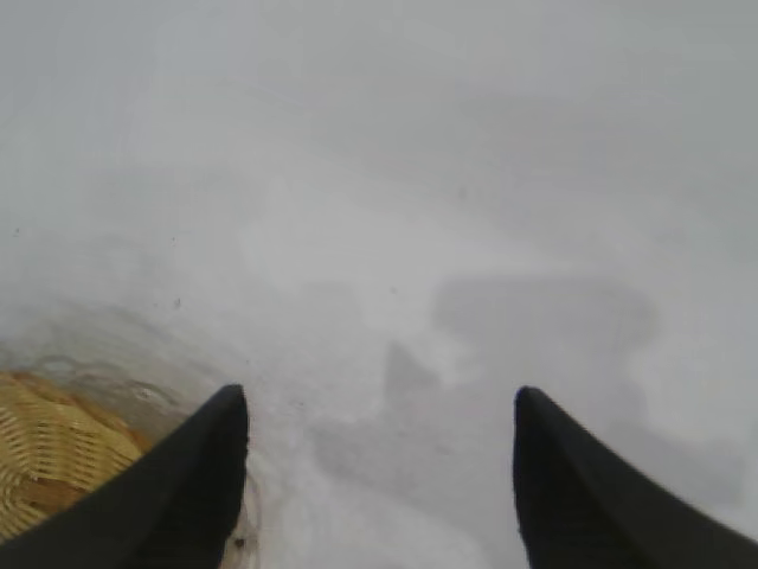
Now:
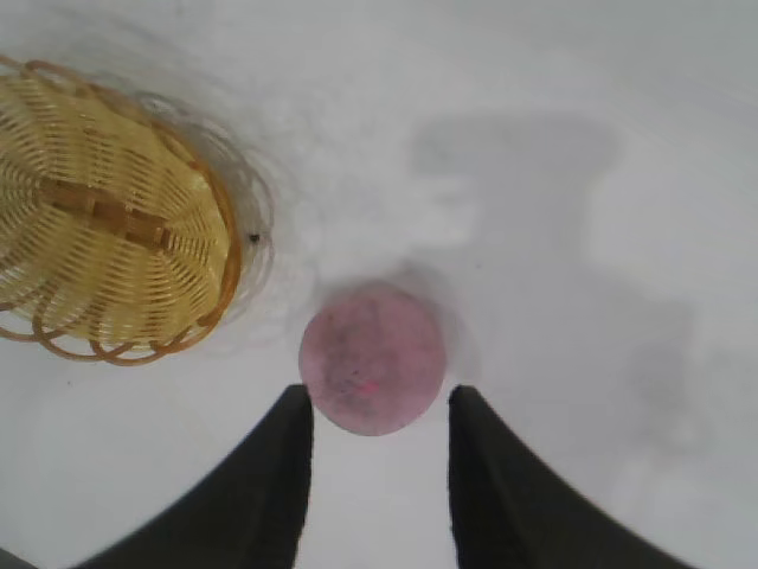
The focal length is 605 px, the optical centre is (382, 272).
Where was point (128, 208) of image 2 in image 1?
hidden
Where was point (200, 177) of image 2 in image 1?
hidden
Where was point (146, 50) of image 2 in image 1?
[143, 339]
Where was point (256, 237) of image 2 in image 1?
[241, 542]
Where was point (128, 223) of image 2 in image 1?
hidden
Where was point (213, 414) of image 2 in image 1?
out of view
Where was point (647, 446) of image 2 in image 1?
out of view
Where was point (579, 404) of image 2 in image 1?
out of view
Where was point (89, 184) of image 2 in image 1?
[71, 481]
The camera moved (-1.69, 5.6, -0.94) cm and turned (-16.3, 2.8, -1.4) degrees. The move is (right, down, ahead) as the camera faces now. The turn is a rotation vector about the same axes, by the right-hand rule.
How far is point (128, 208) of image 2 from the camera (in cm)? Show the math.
Match in image 1: hidden, so can't triangulate
Depth ≈ 30.5 cm
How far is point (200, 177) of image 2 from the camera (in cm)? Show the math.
Match in image 1: hidden, so can't triangulate
Depth ≈ 27.9 cm
